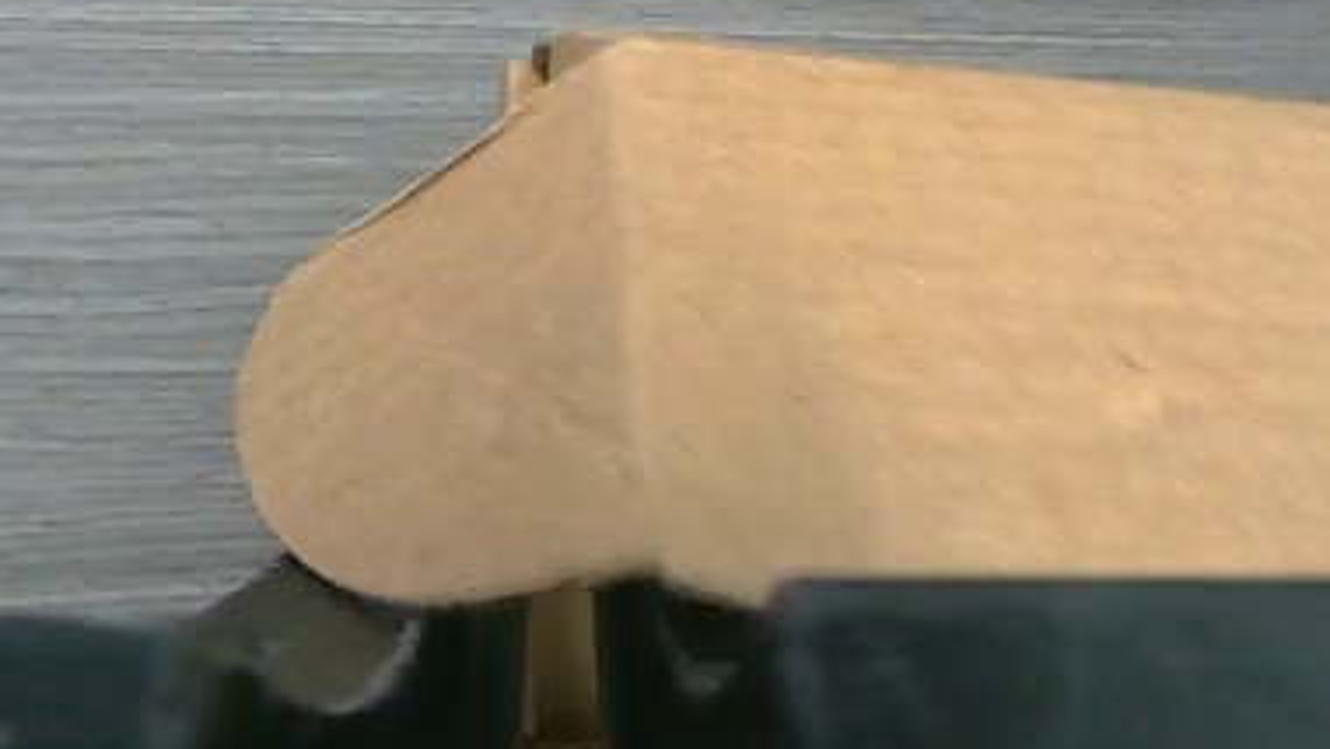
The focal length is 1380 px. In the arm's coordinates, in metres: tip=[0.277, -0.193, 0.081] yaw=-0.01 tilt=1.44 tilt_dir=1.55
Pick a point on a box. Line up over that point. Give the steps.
Box: at (505, 365)
Going straight down, the gripper lands at: (505, 591)
Error right in the picture ≈ -0.011 m
Error up in the picture ≈ -0.029 m (measured in the arm's xy plane; from this camera angle, the point appears above the landing spot)
Picture right, in the arm's axes = (cos(yaw), sin(yaw)) = (cos(-0.01), sin(-0.01)) = (1.000, -0.010)
Picture up, in the arm's axes = (-sin(yaw), cos(yaw)) = (0.010, 1.000)
Move = error right * picture right + error up * picture up = -0.011 * (1.000, -0.010) + (-0.029) * (0.010, 1.000) = (-0.011, -0.029) m
Target = tip + move = (0.277, -0.193) + (-0.011, -0.029) = (0.266, -0.222) m
Length of the move = sqrt((-0.011)^2 + (-0.029)^2) = 0.031 m
Lined up already (within 0.02 m)? 0.031 >= 0.02, so no
